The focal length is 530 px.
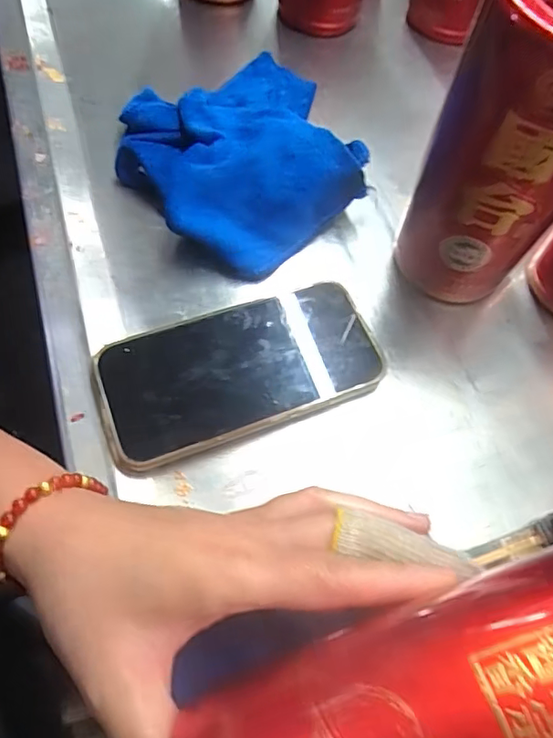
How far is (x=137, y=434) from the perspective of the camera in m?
0.281

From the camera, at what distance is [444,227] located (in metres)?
0.293

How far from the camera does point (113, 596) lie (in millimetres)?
188

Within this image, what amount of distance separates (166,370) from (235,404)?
4.5 cm

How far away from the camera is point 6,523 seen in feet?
0.688

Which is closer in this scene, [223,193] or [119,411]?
[119,411]

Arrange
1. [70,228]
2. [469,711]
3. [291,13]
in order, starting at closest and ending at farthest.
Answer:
1. [469,711]
2. [70,228]
3. [291,13]

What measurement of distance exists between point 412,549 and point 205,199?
0.236m

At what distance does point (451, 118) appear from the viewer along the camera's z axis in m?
0.270

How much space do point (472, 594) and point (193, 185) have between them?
26.9 centimetres

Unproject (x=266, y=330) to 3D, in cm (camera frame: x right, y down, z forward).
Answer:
(-0.6, -2.3, 31.6)

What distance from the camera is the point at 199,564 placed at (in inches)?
7.56

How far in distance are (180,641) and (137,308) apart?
201 millimetres

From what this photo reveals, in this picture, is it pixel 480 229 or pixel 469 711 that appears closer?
pixel 469 711

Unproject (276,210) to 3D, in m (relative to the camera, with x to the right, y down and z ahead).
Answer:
(0.000, -0.103, 0.343)

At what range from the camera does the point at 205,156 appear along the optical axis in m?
0.332

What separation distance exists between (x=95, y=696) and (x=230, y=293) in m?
0.232

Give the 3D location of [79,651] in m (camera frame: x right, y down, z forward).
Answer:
(-0.068, 0.098, 0.184)

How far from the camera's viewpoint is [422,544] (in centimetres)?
21.1

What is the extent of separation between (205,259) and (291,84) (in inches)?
7.11

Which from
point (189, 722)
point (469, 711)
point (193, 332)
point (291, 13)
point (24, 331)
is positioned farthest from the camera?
point (24, 331)

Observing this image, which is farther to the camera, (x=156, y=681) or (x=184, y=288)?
(x=184, y=288)

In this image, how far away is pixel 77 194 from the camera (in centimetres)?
36.8
